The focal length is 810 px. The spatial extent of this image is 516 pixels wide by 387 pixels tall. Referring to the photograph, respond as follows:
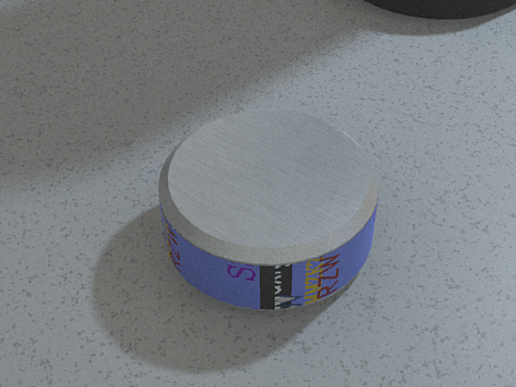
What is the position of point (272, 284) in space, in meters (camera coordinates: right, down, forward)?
(0.005, 0.033, 0.290)

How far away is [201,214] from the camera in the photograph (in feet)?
0.97

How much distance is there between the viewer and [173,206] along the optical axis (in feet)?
0.98

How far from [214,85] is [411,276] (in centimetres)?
15.0

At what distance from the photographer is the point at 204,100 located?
0.40 meters

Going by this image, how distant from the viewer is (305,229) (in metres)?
0.29

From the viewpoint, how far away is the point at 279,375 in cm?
28.6

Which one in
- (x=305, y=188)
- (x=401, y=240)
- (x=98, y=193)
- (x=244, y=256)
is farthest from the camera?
(x=98, y=193)

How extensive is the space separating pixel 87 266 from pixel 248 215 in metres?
0.07

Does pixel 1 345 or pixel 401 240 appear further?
pixel 401 240

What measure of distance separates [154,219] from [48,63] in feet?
0.43

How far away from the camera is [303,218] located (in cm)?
29.2

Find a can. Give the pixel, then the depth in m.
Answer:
(268, 209), 0.296 m

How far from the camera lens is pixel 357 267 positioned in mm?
309

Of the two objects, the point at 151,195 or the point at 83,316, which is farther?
the point at 151,195

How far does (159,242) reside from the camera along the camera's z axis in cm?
33.2

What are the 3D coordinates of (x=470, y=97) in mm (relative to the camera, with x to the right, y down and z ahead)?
(105, -47, 398)

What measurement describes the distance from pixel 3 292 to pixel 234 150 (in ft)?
0.35
